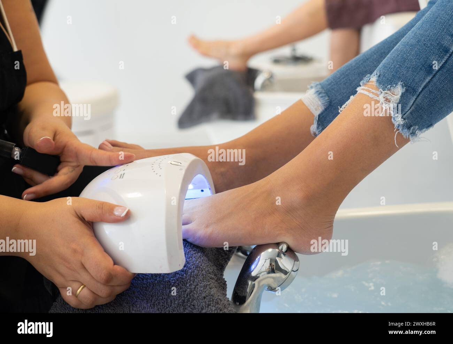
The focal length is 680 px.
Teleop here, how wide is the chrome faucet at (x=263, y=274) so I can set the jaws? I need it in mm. Around 67 mm
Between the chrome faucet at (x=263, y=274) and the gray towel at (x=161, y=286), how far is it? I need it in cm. Around 14.4 cm
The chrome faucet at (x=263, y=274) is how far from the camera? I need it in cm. Around 94.6 cm
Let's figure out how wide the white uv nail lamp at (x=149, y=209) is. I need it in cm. Around 16.4 cm
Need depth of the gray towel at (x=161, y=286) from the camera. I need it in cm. Around 91.0 cm
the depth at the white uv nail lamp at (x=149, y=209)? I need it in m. Around 0.875 m
